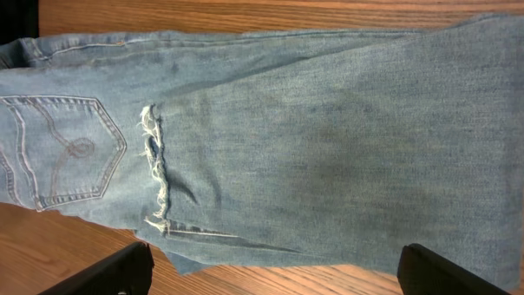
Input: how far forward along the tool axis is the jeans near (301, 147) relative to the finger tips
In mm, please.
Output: 165 mm.
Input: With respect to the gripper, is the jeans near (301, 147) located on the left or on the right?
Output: Pretty sure it's right.
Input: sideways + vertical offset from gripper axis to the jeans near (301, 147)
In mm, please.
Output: Move the gripper 23 mm right and 30 mm down.
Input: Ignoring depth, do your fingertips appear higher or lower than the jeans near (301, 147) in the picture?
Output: In the picture, the fingertips appear lower than the jeans near (301, 147).
